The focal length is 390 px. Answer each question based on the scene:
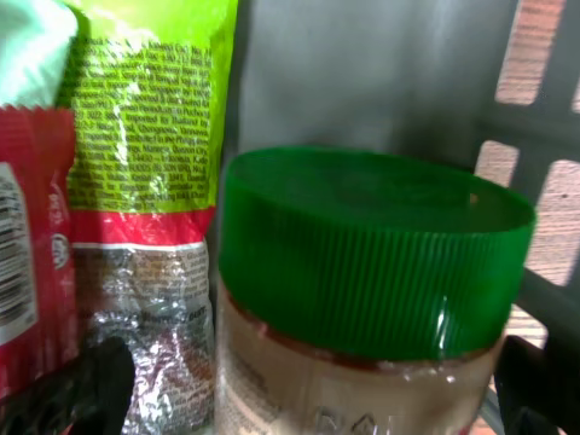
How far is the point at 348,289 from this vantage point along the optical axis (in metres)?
0.061

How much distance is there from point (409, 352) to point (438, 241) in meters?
0.020

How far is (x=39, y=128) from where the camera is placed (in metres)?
0.082

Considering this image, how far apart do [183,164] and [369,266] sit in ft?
0.189

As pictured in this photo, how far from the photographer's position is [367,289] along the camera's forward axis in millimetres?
60

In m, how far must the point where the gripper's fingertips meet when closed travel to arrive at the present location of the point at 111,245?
0.056

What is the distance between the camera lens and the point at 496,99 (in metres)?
0.098

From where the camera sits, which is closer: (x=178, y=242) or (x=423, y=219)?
(x=423, y=219)

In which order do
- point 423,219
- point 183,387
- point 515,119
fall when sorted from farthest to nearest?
point 183,387 → point 515,119 → point 423,219

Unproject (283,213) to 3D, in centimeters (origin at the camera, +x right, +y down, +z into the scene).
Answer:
(-0.1, -0.1, 6.4)

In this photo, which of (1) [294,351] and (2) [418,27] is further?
(2) [418,27]

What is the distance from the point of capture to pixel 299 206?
0.209 ft

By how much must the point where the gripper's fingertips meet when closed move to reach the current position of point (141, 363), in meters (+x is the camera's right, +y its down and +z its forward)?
(-0.045, 0.005, 0.013)

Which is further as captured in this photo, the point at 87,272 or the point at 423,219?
the point at 87,272

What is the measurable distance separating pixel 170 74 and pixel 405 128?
0.215 ft

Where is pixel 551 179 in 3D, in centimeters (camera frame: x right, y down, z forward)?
(5.7, -0.8, 8.1)

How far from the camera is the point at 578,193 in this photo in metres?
0.075

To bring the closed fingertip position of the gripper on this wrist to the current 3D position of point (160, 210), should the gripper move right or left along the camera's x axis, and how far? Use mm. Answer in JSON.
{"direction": "left", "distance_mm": 37}

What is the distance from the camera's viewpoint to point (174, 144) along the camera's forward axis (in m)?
0.096

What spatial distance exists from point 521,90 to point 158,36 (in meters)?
0.085

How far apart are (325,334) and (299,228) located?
0.018 m

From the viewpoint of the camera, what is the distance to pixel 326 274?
0.062 meters

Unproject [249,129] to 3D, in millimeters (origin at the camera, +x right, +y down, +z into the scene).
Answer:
(-11, -25, 112)

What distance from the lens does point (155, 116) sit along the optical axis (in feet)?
0.304

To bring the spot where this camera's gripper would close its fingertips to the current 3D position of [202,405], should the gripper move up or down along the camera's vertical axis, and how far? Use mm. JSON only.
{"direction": "down", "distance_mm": 22}

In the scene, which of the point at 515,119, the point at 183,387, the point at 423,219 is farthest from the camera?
the point at 183,387

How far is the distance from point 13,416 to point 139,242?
44 mm
